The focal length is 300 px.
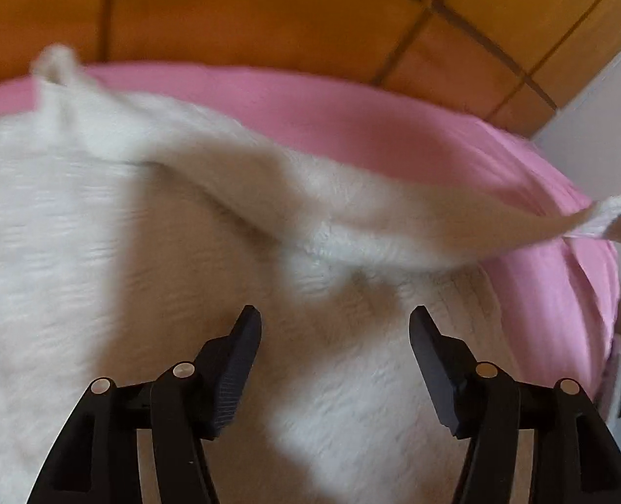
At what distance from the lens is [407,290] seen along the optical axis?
0.168m

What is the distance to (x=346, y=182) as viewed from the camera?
183 millimetres

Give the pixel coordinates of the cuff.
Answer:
(610,219)

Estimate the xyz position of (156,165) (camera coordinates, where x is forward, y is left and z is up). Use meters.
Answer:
(0.165, 0.097, 0.052)

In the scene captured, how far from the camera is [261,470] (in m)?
0.099

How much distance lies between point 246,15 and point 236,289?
0.277m

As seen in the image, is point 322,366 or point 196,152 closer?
point 322,366

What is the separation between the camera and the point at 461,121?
464 millimetres

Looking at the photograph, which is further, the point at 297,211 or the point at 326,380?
the point at 297,211

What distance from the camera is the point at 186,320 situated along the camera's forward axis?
12.2 cm

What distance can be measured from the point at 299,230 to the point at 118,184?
11.1cm

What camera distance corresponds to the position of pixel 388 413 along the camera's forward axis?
127mm

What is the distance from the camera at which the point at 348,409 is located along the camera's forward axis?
0.124m

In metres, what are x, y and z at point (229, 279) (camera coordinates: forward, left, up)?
(0.141, 0.039, -0.013)

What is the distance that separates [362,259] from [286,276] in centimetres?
4.4

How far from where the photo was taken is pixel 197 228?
0.150 meters

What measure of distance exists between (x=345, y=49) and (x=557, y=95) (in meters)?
0.719

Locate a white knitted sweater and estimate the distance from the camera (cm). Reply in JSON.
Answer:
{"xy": [92, 253], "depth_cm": 12.3}

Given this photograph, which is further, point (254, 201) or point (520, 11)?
point (520, 11)

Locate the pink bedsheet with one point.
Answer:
[385, 127]
